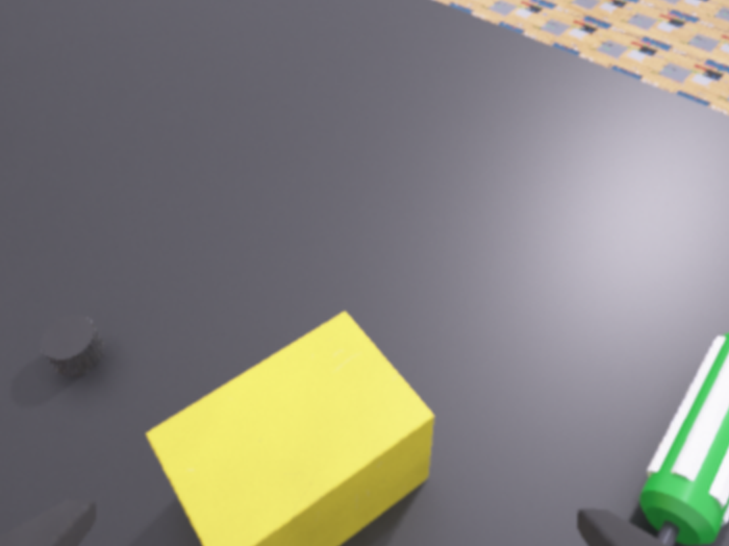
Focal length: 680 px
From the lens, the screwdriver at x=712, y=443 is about 0.20 metres away.
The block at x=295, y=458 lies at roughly 0.18 metres from the camera.
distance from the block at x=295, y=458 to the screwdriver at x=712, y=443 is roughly 0.12 metres
